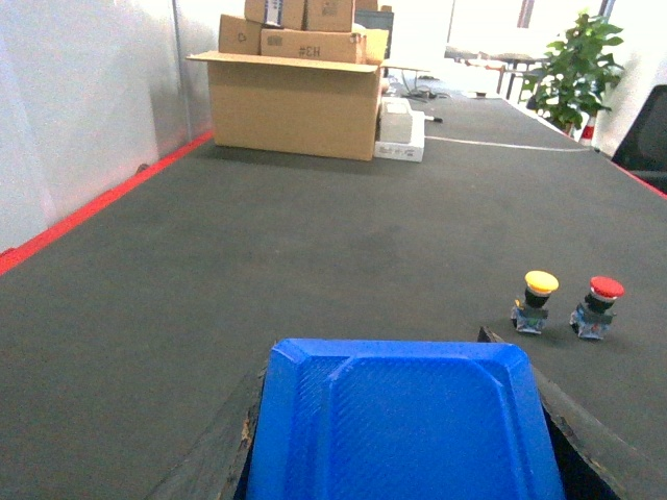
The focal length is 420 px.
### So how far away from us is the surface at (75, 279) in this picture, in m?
0.611 m.

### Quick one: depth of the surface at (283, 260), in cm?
Roughly 68.8 cm.

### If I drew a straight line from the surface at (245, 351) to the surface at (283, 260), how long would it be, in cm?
roughly 21.6 cm

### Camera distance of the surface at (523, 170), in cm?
Estimated at 120.6 cm.

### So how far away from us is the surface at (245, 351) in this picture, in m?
That's 0.502 m.

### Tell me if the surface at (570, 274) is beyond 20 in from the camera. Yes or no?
yes

